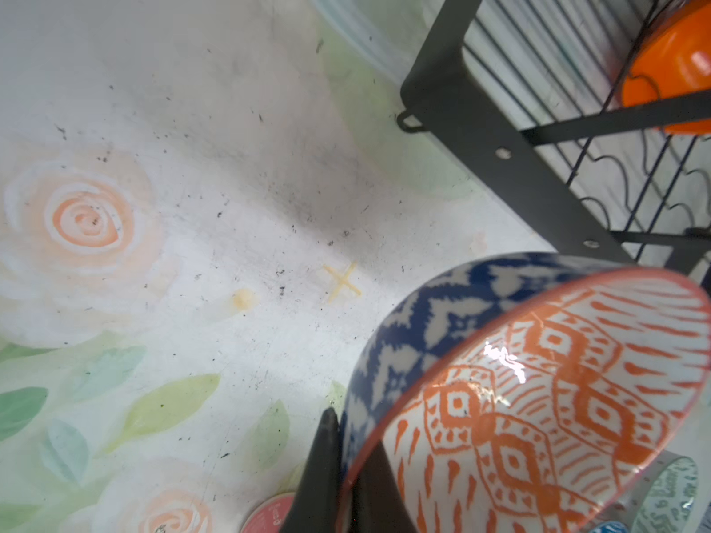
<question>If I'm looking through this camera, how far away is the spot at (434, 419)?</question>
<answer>0.127 m</answer>
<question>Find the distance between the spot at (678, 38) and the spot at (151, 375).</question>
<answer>0.402 m</answer>
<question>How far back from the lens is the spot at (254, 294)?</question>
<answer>0.180 m</answer>
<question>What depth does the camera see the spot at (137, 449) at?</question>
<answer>0.170 m</answer>
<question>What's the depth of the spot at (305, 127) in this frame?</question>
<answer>0.174 m</answer>
